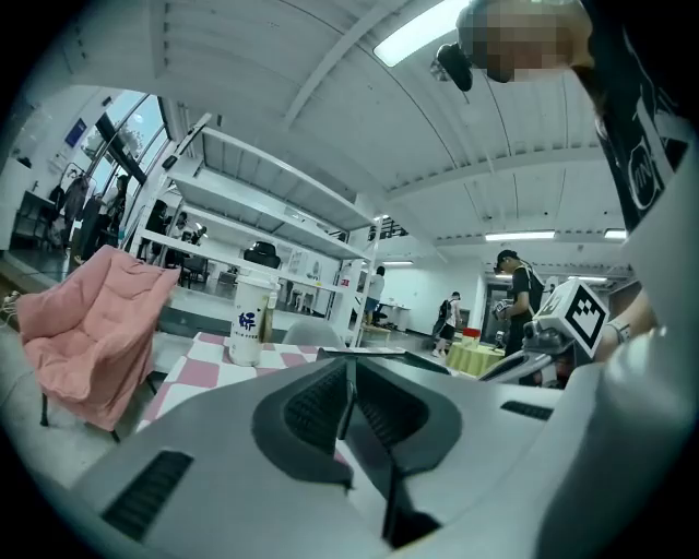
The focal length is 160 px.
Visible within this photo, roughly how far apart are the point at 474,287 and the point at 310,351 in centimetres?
490.9

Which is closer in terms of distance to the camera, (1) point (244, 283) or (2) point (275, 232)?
(1) point (244, 283)

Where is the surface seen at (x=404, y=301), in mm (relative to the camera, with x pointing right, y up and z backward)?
(1827, -777, -5322)

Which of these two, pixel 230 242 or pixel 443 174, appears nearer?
pixel 443 174

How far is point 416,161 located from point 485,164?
903 mm

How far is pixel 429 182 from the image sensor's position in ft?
6.837

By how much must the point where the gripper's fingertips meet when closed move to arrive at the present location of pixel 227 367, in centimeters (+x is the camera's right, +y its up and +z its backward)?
(-24.3, -11.8, -14.2)

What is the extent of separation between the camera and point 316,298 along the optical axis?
4.405 m

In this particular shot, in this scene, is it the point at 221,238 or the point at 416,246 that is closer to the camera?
the point at 416,246

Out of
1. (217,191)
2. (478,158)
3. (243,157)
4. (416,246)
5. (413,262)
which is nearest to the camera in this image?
(217,191)

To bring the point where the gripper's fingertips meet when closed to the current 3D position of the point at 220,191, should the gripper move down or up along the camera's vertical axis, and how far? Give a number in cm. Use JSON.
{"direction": "up", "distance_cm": 66.3}

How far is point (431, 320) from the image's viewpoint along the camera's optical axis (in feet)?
15.003

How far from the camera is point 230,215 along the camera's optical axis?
1.331 metres

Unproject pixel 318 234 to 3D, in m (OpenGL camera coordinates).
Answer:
(-0.275, 0.390, -1.400)

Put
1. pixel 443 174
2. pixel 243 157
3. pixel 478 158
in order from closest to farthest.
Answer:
pixel 243 157 < pixel 478 158 < pixel 443 174

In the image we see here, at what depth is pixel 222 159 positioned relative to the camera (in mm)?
1080

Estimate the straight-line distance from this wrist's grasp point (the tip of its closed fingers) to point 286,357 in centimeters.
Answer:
36.1

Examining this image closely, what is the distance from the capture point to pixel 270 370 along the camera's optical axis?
0.300 m

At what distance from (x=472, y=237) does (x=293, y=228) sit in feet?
12.506

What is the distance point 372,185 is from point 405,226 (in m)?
1.147

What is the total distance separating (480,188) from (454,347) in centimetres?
227.6

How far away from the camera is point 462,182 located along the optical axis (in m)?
1.783

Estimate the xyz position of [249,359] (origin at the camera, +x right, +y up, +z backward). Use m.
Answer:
(-0.201, -0.163, -0.282)

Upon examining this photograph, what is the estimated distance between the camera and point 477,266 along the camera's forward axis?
3.889 meters

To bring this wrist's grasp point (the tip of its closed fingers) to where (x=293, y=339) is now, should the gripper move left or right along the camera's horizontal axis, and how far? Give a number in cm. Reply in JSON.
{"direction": "left", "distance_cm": 26.5}

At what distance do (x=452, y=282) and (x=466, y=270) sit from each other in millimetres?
529

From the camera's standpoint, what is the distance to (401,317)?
512.5 cm
